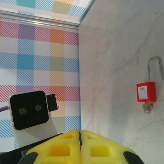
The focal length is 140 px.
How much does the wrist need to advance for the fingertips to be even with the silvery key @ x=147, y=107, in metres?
Around 0.199 m to go.

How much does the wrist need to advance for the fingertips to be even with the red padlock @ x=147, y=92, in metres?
Around 0.204 m to go.

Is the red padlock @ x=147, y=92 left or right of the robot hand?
Right, judging by the image.

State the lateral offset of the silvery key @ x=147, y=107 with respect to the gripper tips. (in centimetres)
I'd say 16.0 cm right.

